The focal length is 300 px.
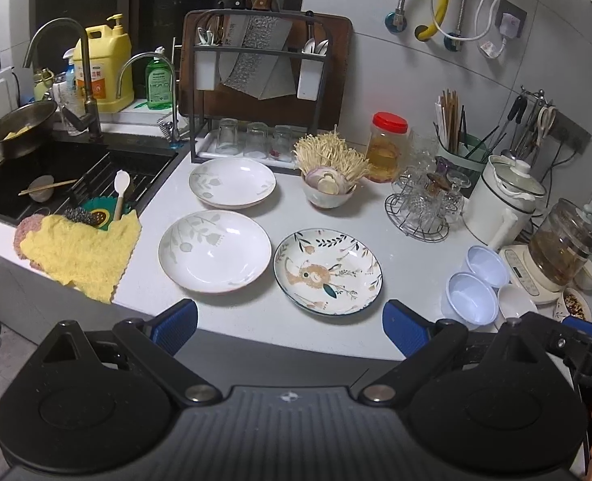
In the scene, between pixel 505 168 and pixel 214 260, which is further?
pixel 505 168

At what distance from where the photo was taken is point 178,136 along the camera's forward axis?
29.52 inches

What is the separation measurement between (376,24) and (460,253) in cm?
58.2

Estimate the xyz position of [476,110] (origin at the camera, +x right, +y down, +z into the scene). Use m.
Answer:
(0.510, -0.361, 0.685)

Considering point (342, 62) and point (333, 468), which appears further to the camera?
point (342, 62)

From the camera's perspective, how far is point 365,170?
621 millimetres

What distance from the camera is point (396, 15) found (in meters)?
0.538

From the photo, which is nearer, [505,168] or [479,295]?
[479,295]

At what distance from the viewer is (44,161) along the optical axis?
31.11 inches

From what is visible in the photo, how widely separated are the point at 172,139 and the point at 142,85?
0.327 m

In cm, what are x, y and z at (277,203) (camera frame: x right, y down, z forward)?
(-3.8, -7.8, 64.1)

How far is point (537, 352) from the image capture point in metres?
0.067

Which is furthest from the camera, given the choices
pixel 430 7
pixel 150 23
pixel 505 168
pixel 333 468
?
pixel 150 23

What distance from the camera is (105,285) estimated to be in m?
0.417

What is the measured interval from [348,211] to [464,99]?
18.68 inches

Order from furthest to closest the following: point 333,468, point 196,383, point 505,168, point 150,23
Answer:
point 150,23 > point 505,168 > point 196,383 > point 333,468

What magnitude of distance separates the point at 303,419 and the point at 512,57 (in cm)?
93.9

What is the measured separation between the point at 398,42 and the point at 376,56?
0.071 metres

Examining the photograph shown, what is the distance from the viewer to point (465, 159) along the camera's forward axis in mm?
675

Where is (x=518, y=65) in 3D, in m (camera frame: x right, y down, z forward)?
(0.622, -0.477, 0.561)

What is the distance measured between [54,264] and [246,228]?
14.43 inches

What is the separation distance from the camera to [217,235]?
0.534 metres

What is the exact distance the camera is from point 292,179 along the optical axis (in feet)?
2.347
